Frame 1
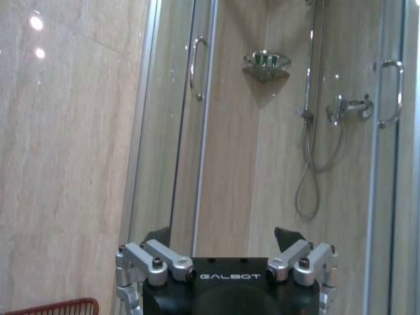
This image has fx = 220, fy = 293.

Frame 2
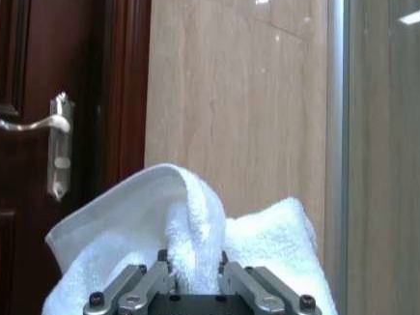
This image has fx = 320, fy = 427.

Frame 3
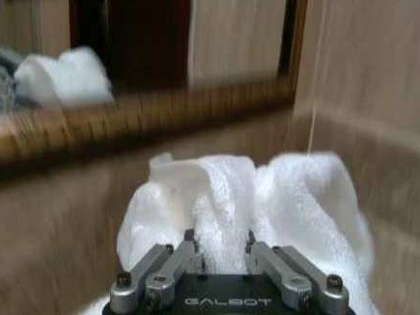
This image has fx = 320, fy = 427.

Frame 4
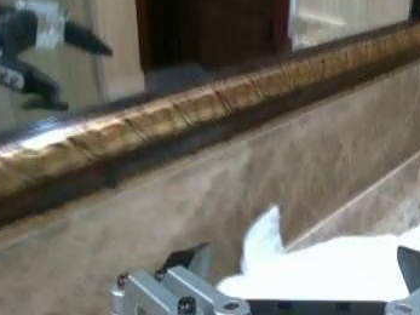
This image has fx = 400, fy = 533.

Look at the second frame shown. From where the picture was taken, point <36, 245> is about 525 mm away.
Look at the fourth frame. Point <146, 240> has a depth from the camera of 315 mm.
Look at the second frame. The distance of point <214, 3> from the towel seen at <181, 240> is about 521 mm.
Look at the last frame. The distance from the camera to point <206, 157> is 330 mm.
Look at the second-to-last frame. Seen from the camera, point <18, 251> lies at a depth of 249 mm.
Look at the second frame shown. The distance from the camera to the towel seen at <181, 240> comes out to 194 mm.
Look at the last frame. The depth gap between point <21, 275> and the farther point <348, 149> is 178 mm.
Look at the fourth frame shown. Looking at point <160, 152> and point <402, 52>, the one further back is point <402, 52>.
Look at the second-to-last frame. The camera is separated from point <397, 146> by 491 mm.
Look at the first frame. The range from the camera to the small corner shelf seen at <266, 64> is 1424 mm.
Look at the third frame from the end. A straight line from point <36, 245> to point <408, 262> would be 1041 mm long.
